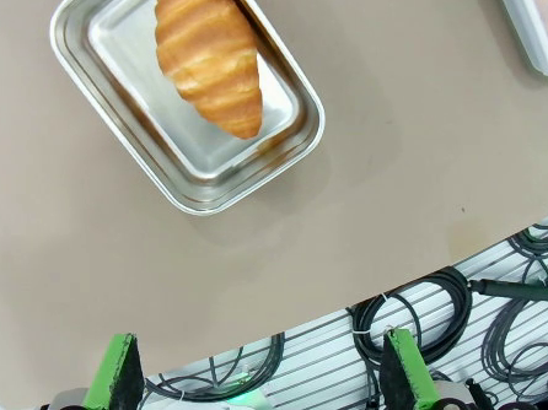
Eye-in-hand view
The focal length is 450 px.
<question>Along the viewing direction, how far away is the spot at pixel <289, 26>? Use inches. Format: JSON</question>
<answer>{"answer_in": 12.7}</answer>
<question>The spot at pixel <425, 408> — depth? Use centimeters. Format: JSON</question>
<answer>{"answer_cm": 9.3}</answer>
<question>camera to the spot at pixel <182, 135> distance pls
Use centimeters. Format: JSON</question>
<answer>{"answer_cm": 34.9}</answer>
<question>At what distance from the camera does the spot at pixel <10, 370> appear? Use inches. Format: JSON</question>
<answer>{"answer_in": 17.1}</answer>
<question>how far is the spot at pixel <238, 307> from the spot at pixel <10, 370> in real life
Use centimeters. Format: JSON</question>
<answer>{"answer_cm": 29.3}</answer>
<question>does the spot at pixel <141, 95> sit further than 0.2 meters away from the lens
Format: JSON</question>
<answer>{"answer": true}</answer>
